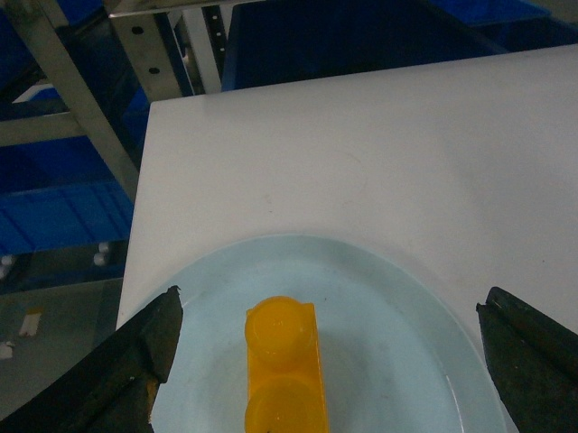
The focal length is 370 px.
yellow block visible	Yes.
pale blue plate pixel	(380, 307)
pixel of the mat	No mat in view.
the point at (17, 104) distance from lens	48 centimeters.
